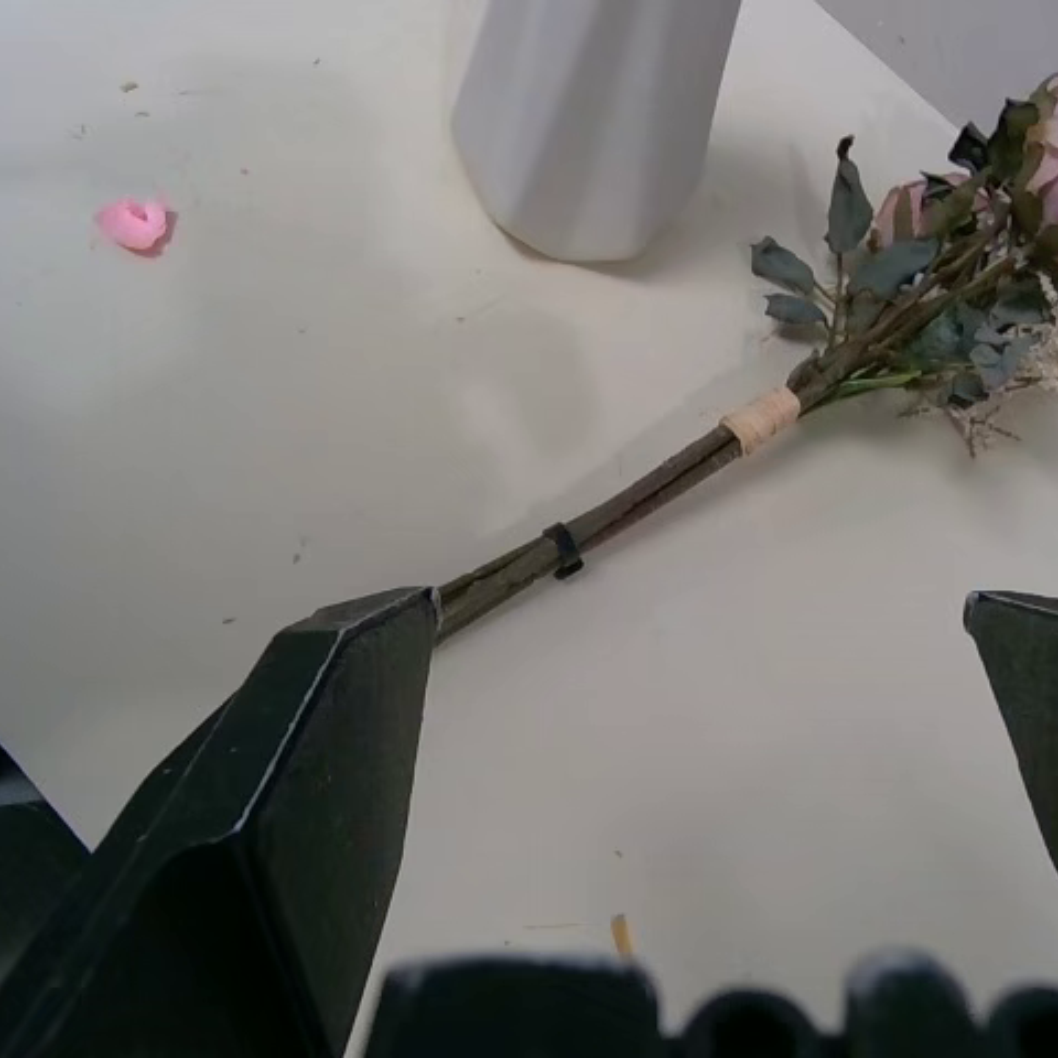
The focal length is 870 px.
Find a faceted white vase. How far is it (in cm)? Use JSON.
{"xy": [585, 109], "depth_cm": 24.9}
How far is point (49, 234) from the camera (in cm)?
24.6
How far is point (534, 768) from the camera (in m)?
0.22
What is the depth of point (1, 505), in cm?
21.2
